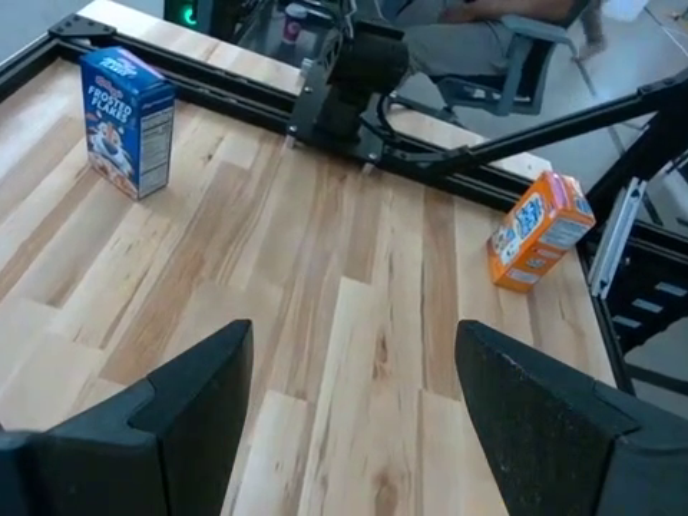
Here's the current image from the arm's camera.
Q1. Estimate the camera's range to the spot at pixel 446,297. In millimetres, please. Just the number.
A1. 513

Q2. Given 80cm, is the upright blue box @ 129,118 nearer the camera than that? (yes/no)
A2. yes

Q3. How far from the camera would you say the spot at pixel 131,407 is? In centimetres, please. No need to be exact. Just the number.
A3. 6

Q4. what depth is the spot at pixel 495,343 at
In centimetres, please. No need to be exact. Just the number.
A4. 9

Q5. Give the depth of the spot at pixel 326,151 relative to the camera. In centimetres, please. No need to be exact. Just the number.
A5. 61

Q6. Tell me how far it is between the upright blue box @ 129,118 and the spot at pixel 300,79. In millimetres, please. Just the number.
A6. 370

